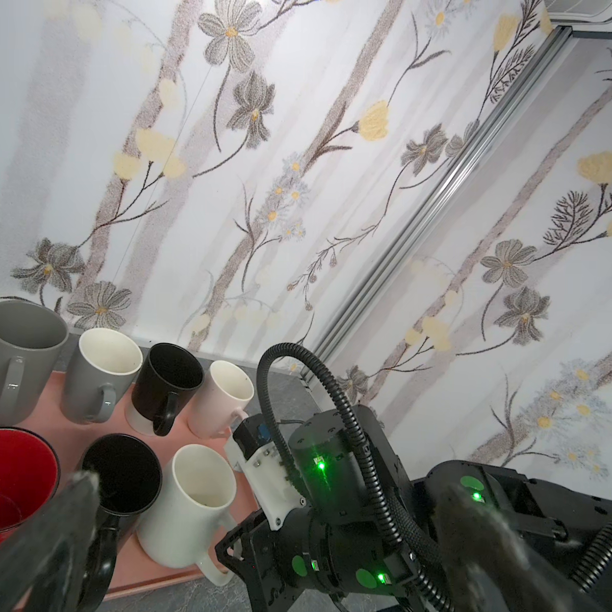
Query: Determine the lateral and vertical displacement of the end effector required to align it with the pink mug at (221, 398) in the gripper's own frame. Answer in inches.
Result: left 2.4, down 10.2
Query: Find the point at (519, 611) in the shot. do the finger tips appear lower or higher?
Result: higher
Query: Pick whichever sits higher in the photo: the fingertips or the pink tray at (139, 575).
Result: the fingertips
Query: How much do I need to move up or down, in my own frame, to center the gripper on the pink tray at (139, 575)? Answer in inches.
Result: down 12.2
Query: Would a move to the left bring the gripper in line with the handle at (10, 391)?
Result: yes
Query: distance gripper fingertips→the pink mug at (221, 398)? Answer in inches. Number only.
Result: 16.9
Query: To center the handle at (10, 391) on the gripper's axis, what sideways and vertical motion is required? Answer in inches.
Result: left 9.6, down 5.2
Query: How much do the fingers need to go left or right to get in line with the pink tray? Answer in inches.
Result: left 5.1
